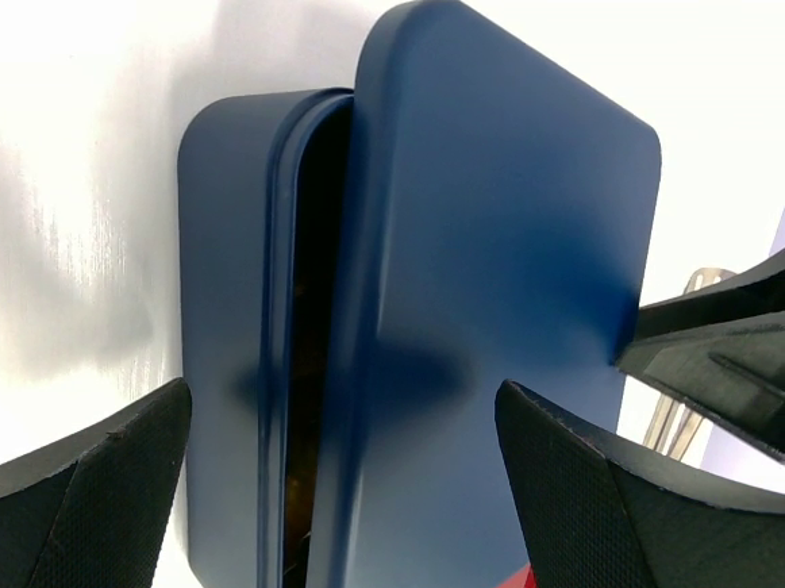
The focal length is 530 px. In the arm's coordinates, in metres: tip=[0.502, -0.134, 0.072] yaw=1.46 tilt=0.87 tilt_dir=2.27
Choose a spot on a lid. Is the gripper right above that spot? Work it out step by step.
Lid: at (504, 183)
Spot straight below the gripper: (342, 392)
Offset right in the picture ≈ 0.040 m
Offset up in the picture ≈ 0.057 m
Picture right, in the arm's axes = (cos(yaw), sin(yaw)) = (cos(1.46), sin(1.46)) = (0.111, 0.994)
Picture up, in the arm's axes = (-sin(yaw), cos(yaw)) = (-0.994, 0.111)
Move = offset right × picture right + offset up × picture up = 0.040 × (0.111, 0.994) + 0.057 × (-0.994, 0.111) = (-0.052, 0.046) m
Goal = tip + move = (0.502, -0.134) + (-0.052, 0.046) = (0.450, -0.088) m
Distance to move = √((-0.052)² + 0.046²) = 0.069 m
Lined up (within 0.02 m)? 0.069 ≥ 0.02, so no
